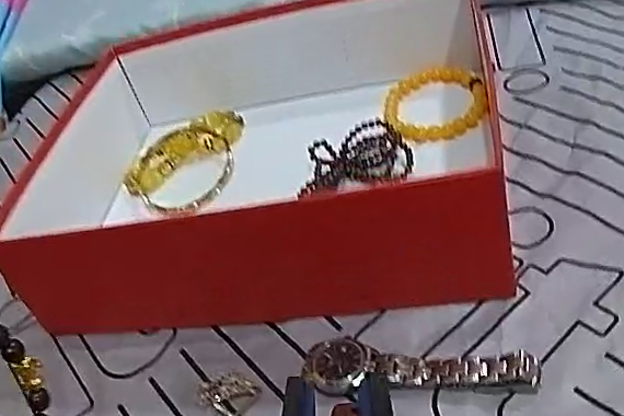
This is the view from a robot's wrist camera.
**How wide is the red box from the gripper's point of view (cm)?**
25.2 cm

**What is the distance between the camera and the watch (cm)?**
25.9 cm

